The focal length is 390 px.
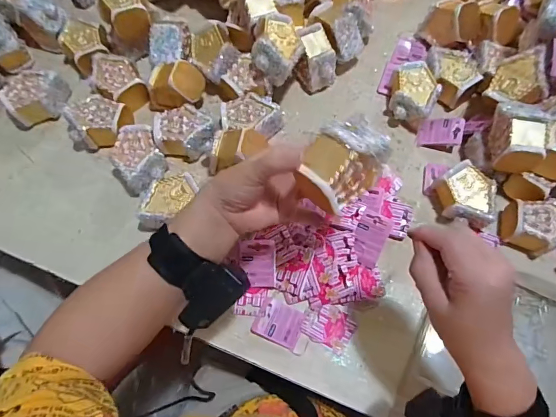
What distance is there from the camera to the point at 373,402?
440 mm

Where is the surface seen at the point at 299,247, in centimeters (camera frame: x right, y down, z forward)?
(2.8, 5.1, 49.1)

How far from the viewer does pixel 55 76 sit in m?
0.584

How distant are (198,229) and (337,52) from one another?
35.1 cm

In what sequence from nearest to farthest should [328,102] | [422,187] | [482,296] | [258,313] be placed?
[482,296] < [258,313] < [422,187] < [328,102]

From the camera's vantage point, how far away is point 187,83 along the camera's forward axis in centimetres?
55.1

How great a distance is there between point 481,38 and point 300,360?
53.1 centimetres

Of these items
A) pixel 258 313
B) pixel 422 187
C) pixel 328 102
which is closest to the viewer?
pixel 258 313

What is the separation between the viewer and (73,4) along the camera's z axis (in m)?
0.689

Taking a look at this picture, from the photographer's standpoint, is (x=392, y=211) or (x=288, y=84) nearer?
(x=392, y=211)

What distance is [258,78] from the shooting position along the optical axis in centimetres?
56.8

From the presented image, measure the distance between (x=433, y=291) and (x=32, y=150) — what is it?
1.896ft

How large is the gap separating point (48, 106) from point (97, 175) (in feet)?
0.399

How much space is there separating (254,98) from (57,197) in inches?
12.27

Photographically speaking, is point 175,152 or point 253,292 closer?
point 253,292

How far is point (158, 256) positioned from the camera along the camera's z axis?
14.33 inches

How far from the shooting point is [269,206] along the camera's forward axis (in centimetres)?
38.8

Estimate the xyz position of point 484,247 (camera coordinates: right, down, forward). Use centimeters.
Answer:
(15.6, 3.0, 28.4)

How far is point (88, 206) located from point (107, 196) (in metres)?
0.030

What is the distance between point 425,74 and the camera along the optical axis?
1.776 ft

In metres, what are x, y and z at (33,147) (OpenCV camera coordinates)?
(-0.355, -0.088, 0.589)

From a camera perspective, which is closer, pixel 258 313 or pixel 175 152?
pixel 258 313

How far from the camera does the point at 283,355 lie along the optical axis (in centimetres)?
46.8
